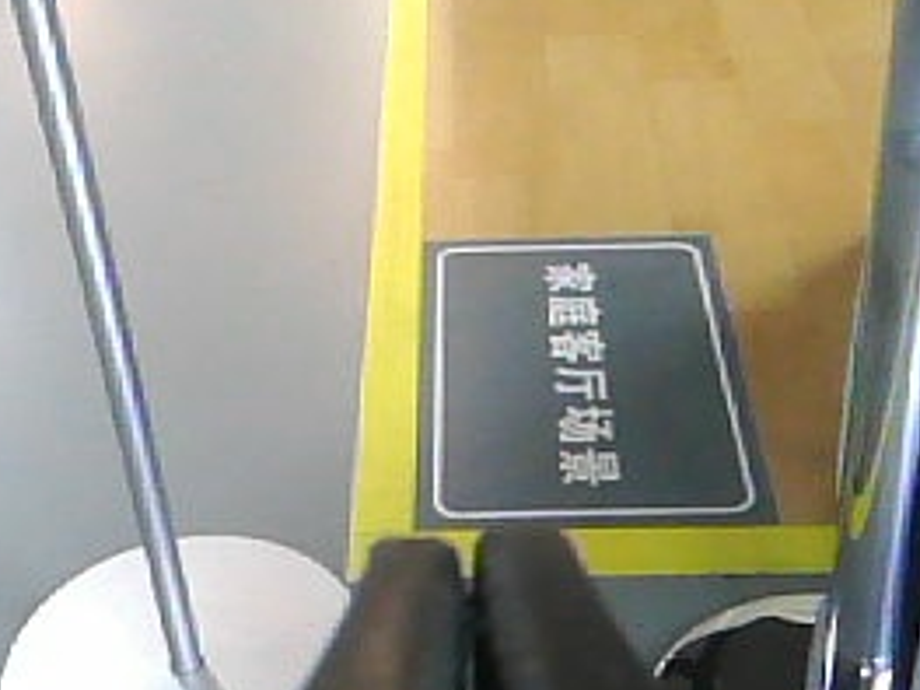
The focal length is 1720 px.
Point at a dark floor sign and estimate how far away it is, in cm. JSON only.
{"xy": [585, 390], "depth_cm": 158.9}
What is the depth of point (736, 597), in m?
1.363
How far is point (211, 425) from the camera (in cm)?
156.3
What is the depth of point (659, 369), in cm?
161.1
